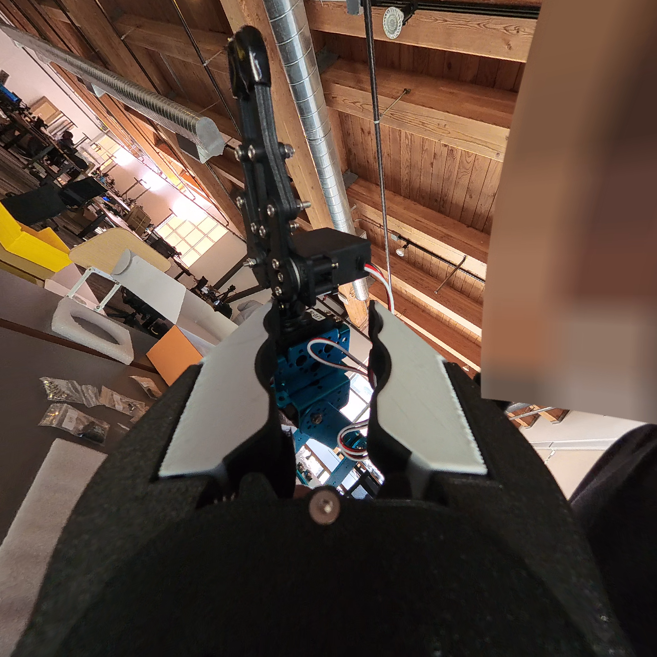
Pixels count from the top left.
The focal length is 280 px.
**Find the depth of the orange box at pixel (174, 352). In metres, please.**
about 0.563 metres

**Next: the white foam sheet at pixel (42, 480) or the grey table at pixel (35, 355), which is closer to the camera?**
the white foam sheet

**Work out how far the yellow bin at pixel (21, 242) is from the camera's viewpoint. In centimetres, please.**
about 107.5 centimetres

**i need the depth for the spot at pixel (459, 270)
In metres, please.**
about 3.540 metres

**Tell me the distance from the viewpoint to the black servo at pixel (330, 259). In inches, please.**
about 5.2 inches

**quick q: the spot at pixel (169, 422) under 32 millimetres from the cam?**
no

